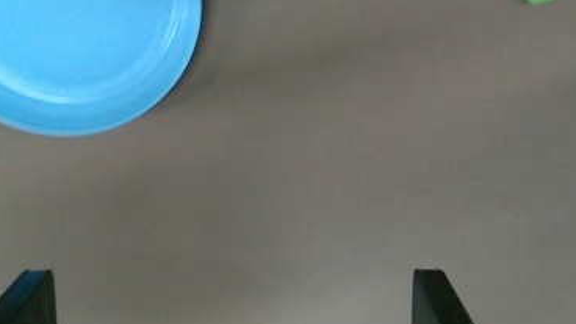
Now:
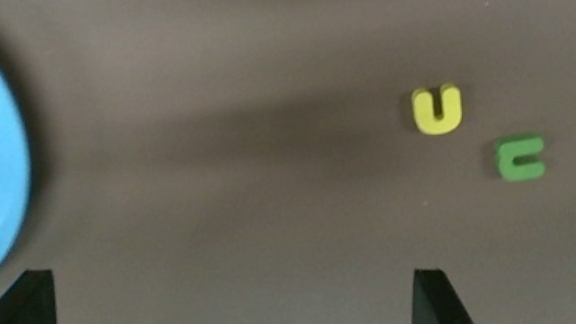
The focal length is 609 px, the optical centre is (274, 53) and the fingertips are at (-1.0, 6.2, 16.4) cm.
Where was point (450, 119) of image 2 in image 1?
out of view
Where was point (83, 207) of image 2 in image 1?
[227, 47]
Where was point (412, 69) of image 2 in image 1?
out of view
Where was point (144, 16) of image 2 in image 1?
out of view
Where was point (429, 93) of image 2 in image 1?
out of view
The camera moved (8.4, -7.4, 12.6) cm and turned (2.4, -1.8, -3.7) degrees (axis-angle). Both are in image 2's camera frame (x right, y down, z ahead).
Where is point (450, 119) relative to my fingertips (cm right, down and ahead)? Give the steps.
In image 1: out of view, so can't triangulate
Depth by eye ≈ 31.2 cm
Right of the camera = (x - centre x) * depth / focal length = (450 - 274) * 31.2 / 609 = 9.0 cm
Down from the camera = (y - centre y) * depth / focal length = (119 - 53) * 31.2 / 609 = 3.4 cm
Offset = (right, down, depth) - fingertips = (9.0, 3.4, 31.2) - (-1.0, 6.2, 16.4) = (10.0, -2.8, 14.8) cm
Would closing now pinch that exact spot? no
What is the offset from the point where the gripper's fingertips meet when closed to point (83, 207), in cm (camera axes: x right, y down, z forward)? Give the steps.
In image 1: (227, 47)
Lens distortion: small
With the camera's turn undone = (227, 47) rotated by (-2.4, 1.8, 3.7) degrees = (246, 70)
Shift in x = 246 - 83 = 163 px
Pixels from centre = 246 - 274 = -28 px
Depth = (focal length * move right - pixels from centre * move ahead) / shift = (609 * 8.4 - (-28) * 12.6) / 163 = (5115.6 - (-352.8)) / 163 = 5468.4 / 163 = 33.5 cm
Right of the camera = (x - centre x) * depth / focal length = (83 - 274) * 33.5 / 609 = -10.5 cm
Down from the camera = (y - centre y) * depth / focal length = (207 - 53) * 33.5 / 609 = 8.5 cm
Offset = (right, down, depth) - fingertips = (-10.5, 8.5, 33.5) - (-1.0, 6.2, 16.4) = (-9.5, 2.3, 17.1) cm
Would closing now pinch that exact spot? no
